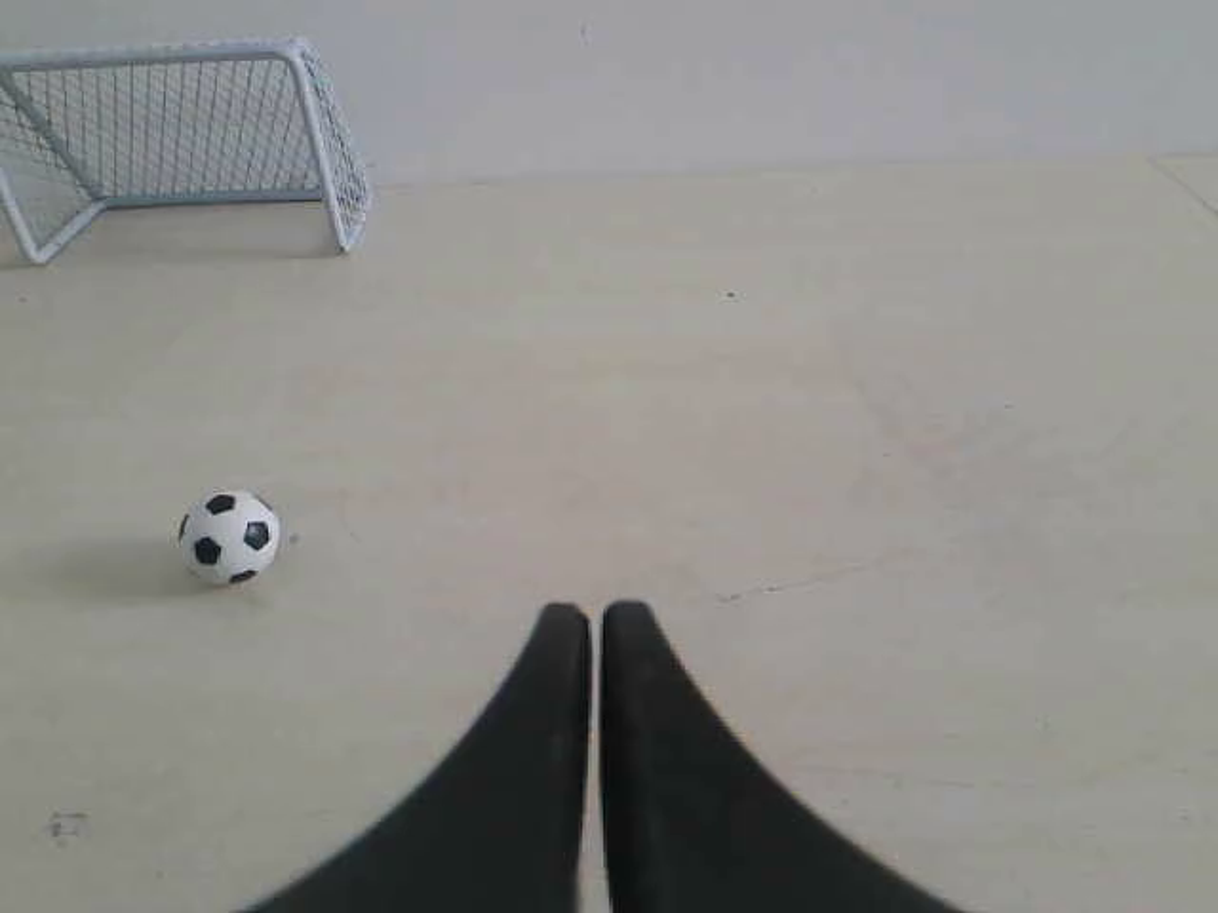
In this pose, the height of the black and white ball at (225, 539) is 0.034 m.
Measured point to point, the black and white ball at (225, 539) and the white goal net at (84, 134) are 0.410 m apart.
